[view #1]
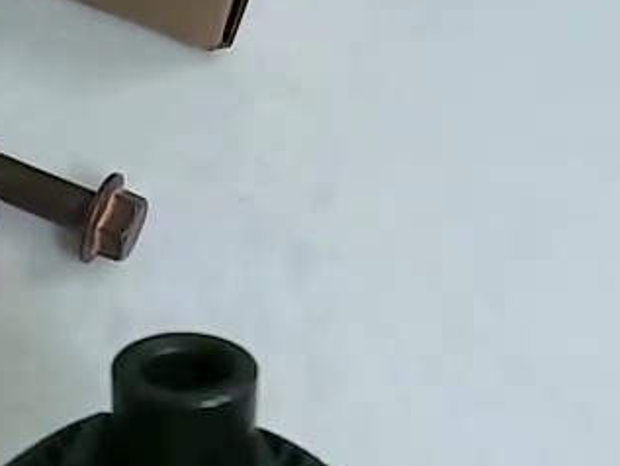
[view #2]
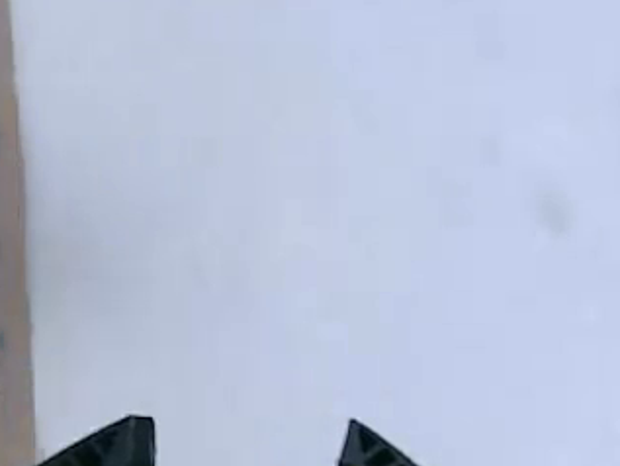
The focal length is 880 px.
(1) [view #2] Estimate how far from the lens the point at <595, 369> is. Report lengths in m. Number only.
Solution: 0.205
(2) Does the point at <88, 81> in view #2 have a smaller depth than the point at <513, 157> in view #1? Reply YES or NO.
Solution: YES
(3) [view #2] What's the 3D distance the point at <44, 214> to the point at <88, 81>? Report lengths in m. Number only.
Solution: 0.032
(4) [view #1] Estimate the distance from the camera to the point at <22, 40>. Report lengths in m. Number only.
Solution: 0.215
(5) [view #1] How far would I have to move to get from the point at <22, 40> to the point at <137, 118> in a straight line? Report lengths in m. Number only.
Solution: 0.034
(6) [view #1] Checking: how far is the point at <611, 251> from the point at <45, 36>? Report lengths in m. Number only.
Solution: 0.151
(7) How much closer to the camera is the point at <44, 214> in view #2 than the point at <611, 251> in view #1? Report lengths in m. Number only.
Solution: 0.032
